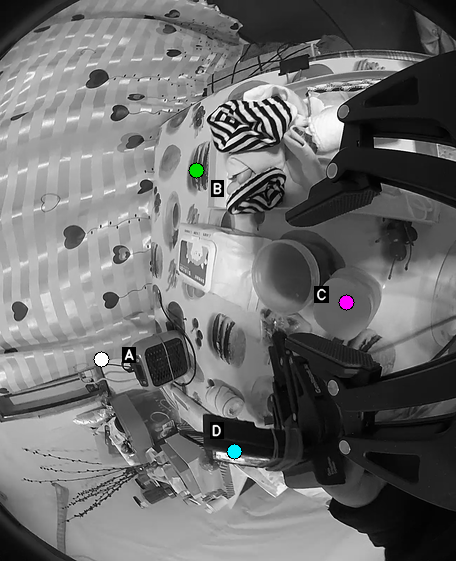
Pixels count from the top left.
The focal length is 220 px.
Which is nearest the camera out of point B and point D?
point D
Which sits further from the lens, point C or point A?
point A
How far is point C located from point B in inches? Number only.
13.3
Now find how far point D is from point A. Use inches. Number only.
22.3
